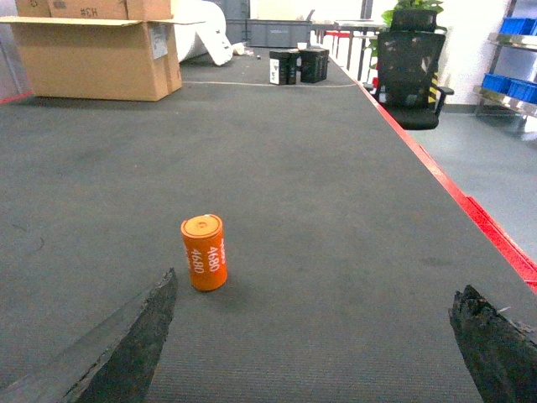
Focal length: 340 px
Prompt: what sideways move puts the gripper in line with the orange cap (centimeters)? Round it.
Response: Left 9 cm.

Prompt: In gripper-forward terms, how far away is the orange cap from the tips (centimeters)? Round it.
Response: Roughly 22 cm.

